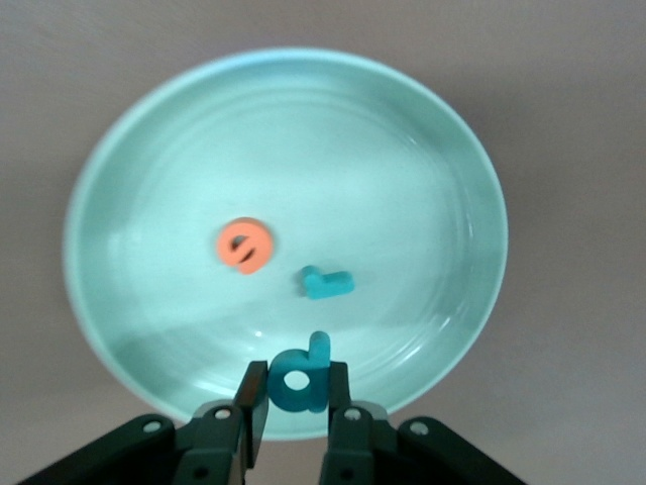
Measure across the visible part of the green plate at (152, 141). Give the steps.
True span ≈ 19.1 cm
Edges: (65, 240), (507, 225)
Span in pixels = √((507 - 65)² + (240 - 225)²) = 442 px
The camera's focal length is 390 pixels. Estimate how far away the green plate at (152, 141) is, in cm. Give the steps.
Depth = focal length · true span / span in pixels = 390 · 19.1 / 442 = 16.9 cm
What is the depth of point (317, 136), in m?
0.175
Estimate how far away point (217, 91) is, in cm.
15.1
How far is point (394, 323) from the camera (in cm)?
22.3
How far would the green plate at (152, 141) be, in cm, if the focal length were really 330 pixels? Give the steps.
Depth = focal length · true span / span in pixels = 330 · 19.1 / 442 = 14.3 cm
